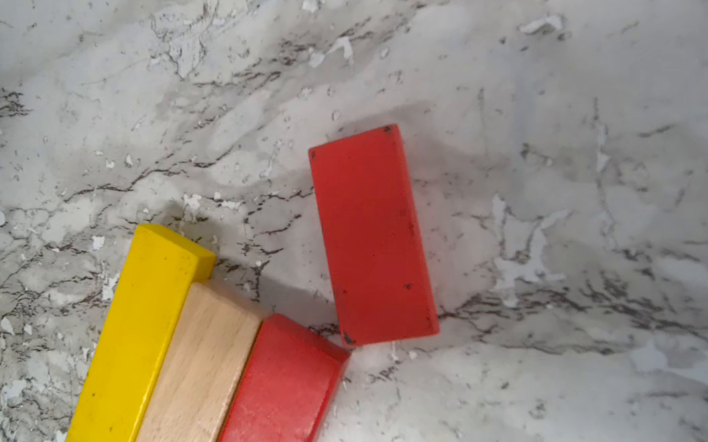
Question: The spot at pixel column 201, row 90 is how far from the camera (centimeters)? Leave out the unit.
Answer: 17.0

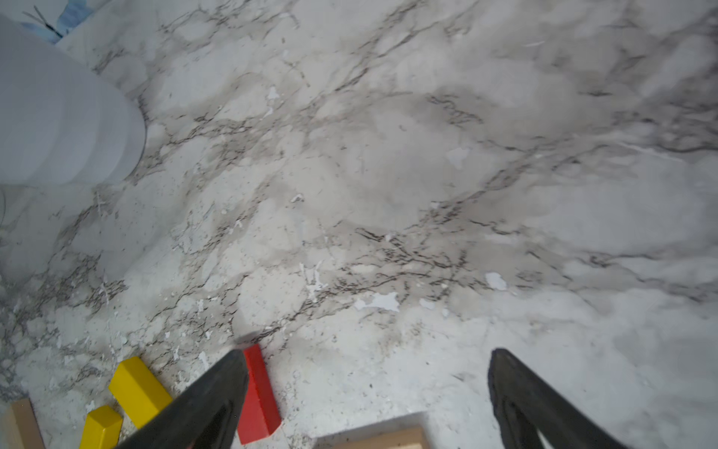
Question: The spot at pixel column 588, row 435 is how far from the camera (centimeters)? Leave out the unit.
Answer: 6.0

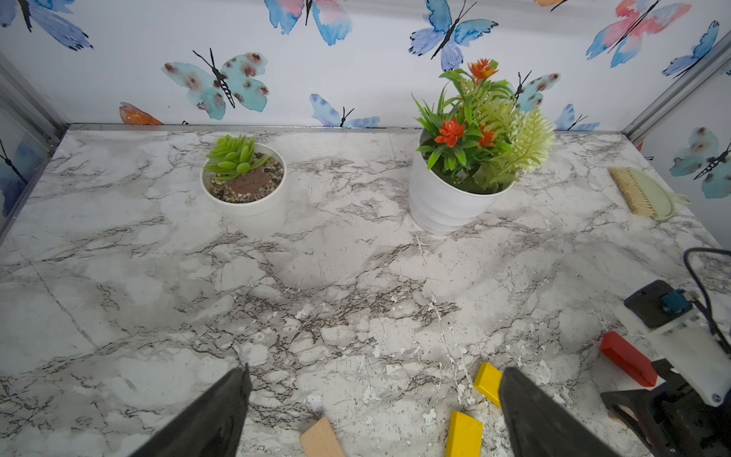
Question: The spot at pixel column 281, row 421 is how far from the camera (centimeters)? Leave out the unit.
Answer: 26.1

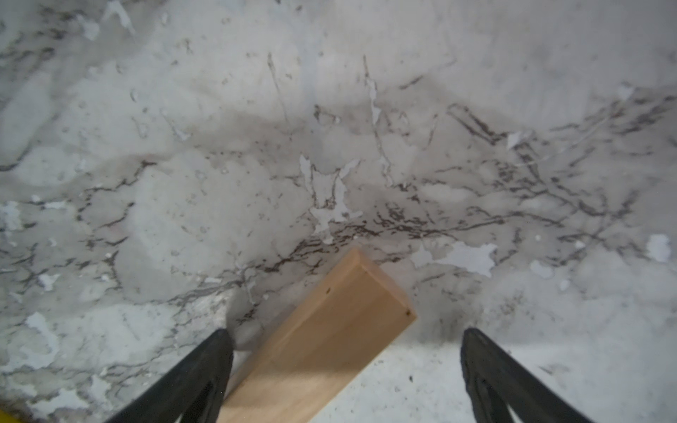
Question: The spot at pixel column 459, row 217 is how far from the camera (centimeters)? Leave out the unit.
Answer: 8.9

